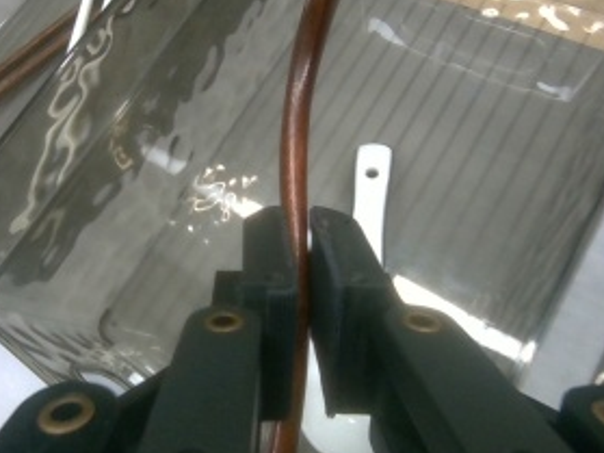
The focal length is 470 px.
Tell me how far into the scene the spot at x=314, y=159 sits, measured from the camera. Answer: 23 cm
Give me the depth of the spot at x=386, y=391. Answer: 7 cm
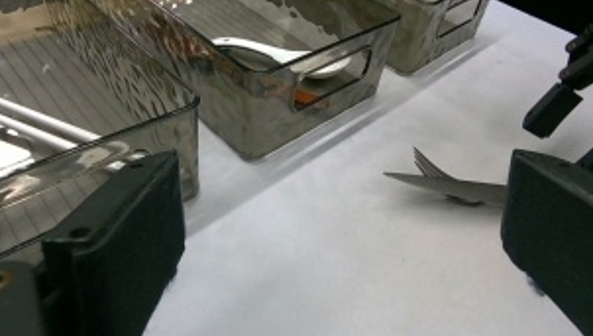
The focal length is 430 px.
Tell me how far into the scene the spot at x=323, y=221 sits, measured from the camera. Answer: 28 cm
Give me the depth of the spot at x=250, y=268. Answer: 25 cm
